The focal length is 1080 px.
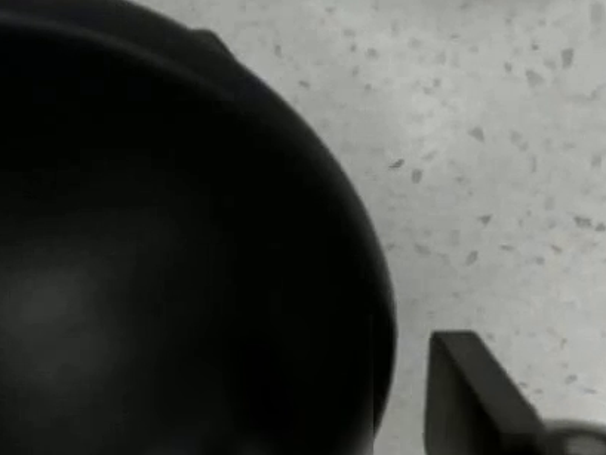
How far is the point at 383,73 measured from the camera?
0.208 meters

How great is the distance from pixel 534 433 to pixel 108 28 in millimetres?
72

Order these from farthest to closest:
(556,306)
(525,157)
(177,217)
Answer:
(556,306)
(525,157)
(177,217)

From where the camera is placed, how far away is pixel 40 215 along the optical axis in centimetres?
18.5

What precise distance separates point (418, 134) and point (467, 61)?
1.7 centimetres

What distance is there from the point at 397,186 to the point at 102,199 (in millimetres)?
66

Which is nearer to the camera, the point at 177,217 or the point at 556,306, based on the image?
the point at 177,217

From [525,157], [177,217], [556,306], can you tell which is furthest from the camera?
[556,306]

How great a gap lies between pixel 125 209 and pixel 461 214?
76 millimetres

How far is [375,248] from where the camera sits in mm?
160

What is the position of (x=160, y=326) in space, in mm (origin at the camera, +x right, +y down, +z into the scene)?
(-26, 18, 196)

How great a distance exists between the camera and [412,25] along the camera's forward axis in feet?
0.666

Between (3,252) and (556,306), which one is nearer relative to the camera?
(3,252)

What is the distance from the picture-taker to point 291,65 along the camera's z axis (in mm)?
205

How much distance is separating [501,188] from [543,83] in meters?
0.024

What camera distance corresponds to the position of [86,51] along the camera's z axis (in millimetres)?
133

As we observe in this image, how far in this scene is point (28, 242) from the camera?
188mm

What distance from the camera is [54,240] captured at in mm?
188

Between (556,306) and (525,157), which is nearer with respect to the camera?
(525,157)

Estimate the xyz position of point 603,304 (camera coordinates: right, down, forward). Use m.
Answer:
(0.064, 0.017, 0.244)

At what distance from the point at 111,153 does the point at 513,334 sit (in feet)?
0.363

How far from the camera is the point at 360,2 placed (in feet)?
0.654

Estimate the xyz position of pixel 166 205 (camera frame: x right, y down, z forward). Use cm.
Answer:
(-2.3, -0.4, 18.2)
